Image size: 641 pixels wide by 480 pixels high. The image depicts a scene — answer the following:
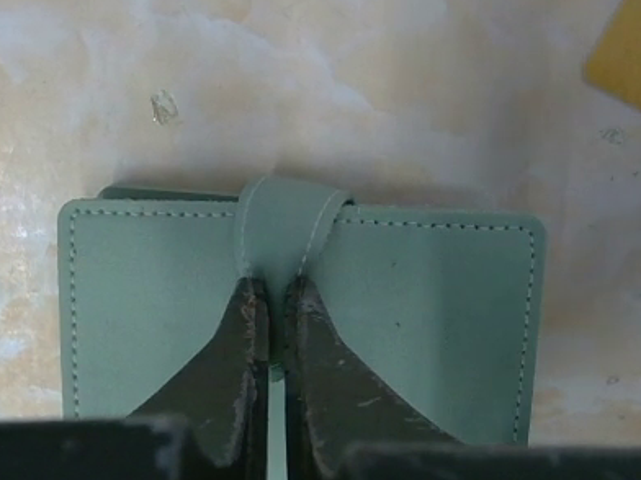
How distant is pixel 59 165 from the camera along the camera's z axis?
0.167 metres

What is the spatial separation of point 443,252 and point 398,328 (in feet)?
0.062

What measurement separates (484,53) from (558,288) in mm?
59

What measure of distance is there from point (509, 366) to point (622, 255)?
0.041m

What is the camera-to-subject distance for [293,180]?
0.511ft

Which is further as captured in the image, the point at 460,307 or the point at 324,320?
the point at 460,307

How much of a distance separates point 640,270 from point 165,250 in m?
0.111

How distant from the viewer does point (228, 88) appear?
16.2 cm

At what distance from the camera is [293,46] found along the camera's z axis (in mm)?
159

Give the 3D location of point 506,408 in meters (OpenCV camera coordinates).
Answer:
(0.040, 0.037, 0.158)

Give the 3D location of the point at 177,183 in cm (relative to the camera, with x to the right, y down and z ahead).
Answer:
(-3.5, -1.4, 16.8)

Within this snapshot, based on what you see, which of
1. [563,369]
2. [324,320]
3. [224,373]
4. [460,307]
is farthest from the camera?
[563,369]

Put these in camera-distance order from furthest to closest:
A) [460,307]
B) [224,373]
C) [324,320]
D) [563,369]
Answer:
1. [563,369]
2. [460,307]
3. [324,320]
4. [224,373]

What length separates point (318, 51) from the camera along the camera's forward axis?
0.160m

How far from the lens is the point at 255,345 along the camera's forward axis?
0.106m

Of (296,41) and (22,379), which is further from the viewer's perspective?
(22,379)

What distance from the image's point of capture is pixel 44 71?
0.530 ft

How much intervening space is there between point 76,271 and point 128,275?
0.012m

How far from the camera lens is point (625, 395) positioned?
179mm

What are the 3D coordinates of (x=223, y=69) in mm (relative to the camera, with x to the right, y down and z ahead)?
(-23, -40, 161)

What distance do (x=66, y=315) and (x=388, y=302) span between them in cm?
7.1

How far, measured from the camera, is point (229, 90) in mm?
162

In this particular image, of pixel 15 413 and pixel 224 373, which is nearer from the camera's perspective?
pixel 224 373
